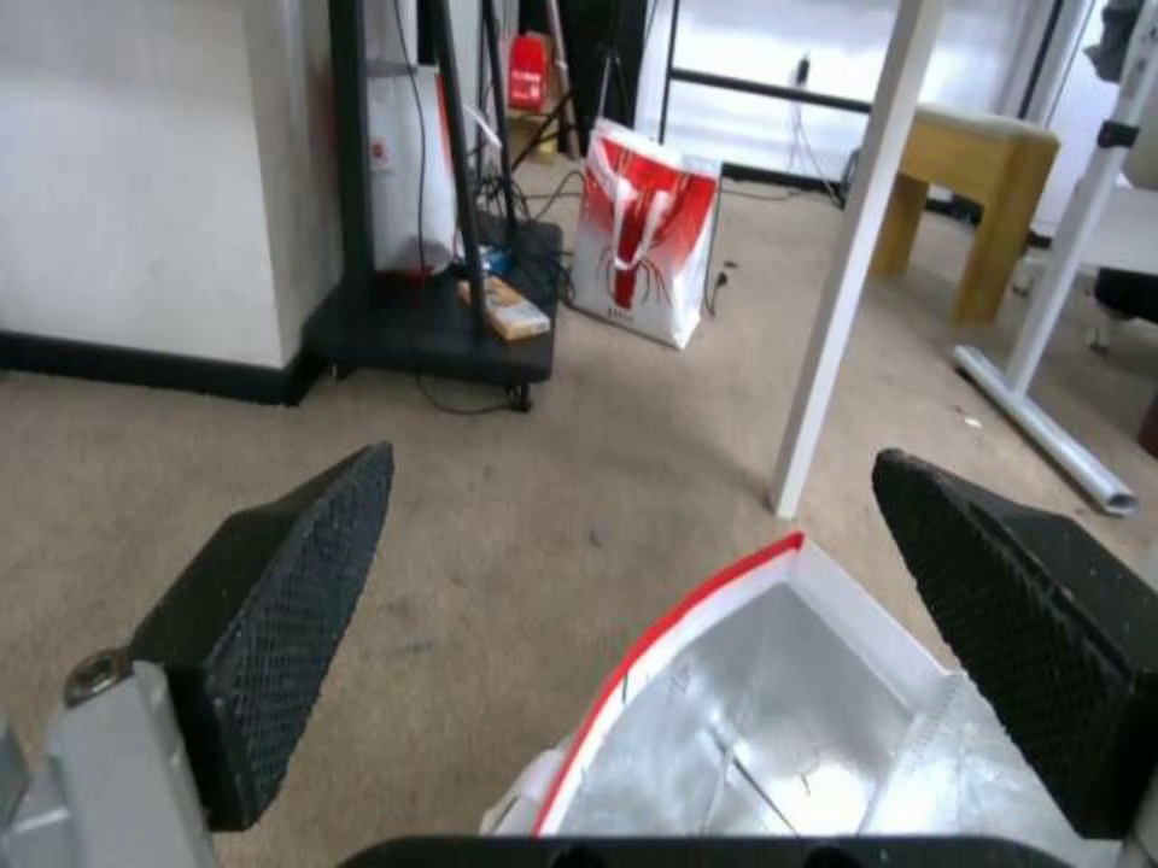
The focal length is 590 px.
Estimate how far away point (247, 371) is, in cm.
90.9
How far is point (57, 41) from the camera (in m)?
0.73
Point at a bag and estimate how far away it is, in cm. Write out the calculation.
Position in the image: (649, 197)
Endpoints: (579, 223), (711, 245)
Span in the image = sqrt((711 - 579)^2 + (245 - 223)^2) = 134 px
Real span: about 28.9 cm
Distance from the camera = focal length * real span / span in the image = 590 * 28.9 / 134 = 127.2 cm
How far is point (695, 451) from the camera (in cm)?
101.0
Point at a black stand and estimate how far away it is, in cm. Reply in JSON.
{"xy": [375, 321], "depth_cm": 101.0}
